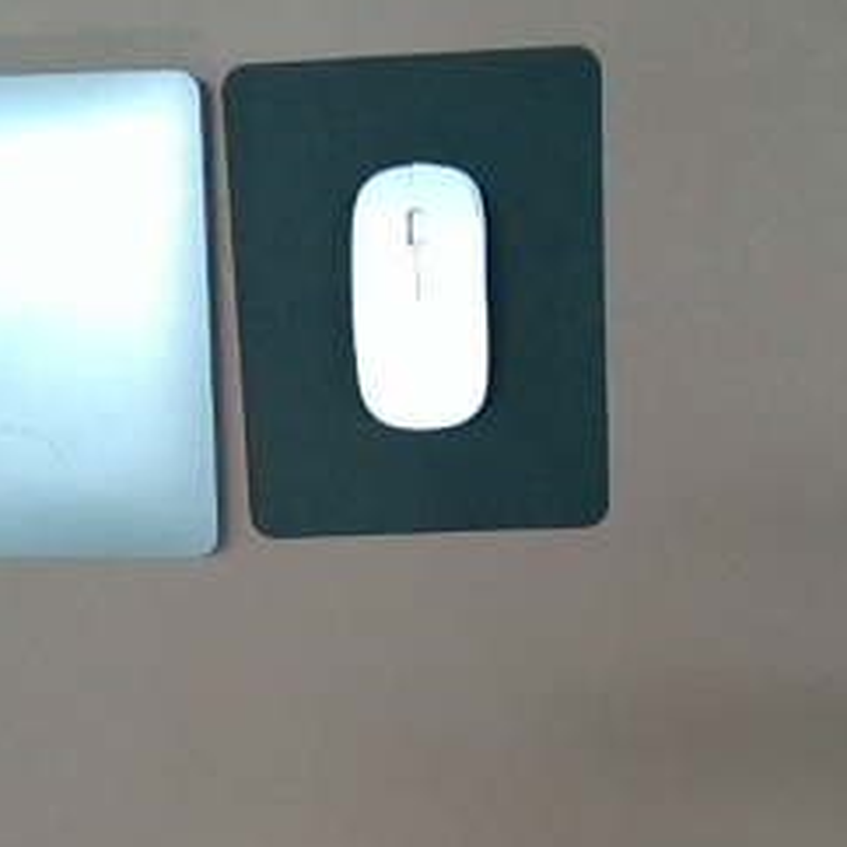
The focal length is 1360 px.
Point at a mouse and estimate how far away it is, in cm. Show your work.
Pixel: (418, 215)
Opposite edges: (420, 162), (420, 428)
Span in pixels = 428 − 162 = 266 px
Actual span ≈ 11.2 cm
Depth = focal length × actual span / span in pixels = 1360 × 11.2 / 266 = 57.3 cm
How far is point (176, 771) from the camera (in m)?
0.647
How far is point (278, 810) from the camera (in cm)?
64.9
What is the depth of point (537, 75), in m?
0.579
